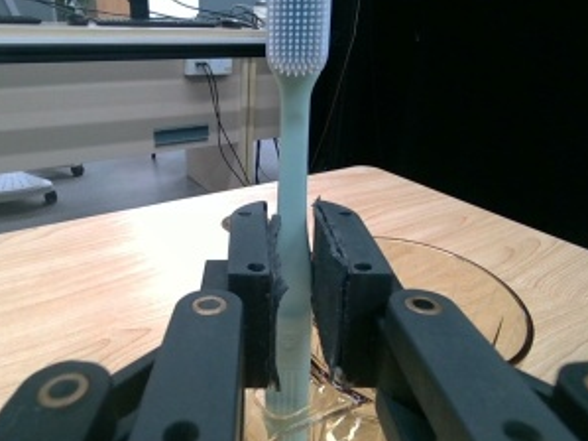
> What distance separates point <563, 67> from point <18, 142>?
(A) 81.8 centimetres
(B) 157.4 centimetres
B
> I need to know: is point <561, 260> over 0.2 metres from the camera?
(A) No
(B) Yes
B
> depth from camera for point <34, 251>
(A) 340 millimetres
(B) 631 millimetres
A
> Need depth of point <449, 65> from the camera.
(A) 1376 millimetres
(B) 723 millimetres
A
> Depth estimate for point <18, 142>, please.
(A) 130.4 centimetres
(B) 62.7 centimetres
A
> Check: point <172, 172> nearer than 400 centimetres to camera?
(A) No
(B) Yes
B
